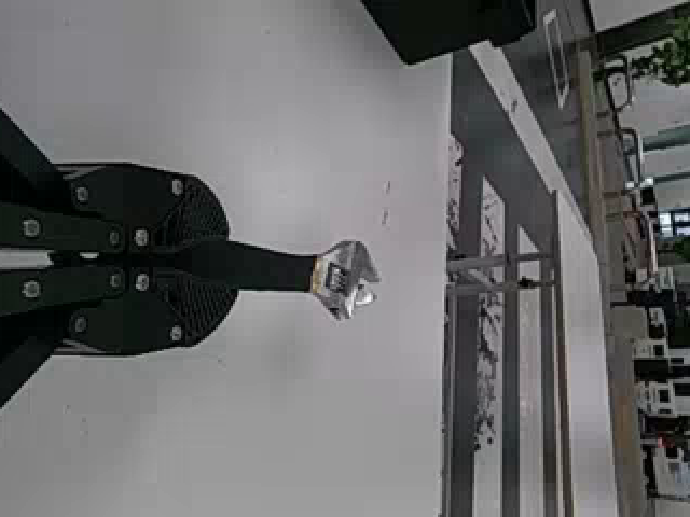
**Question:** Depth to the point at 497,250, please. Use meters.
**Answer:** approximately 3.01 m

**Question:** How much further from the lens than the point at 143,490 is the point at 576,490? Use meters.
**Answer:** approximately 0.73 m

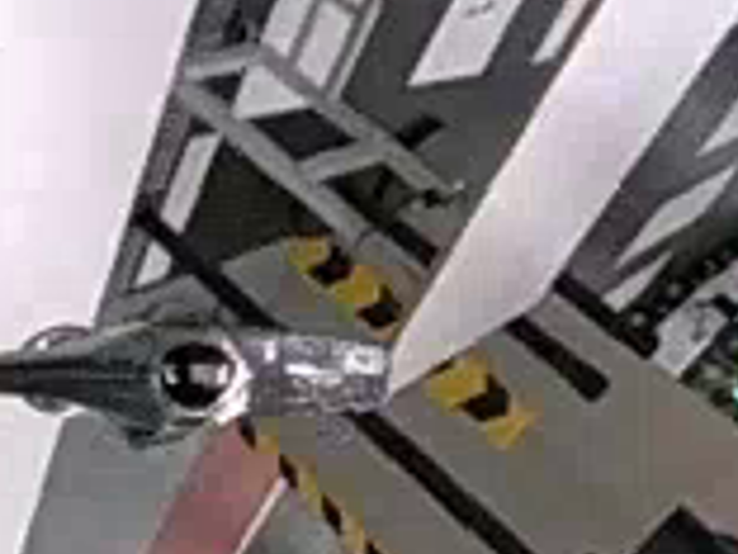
**Question:** Depth to the point at 418,172, please. Use meters.
**Answer:** approximately 1.87 m

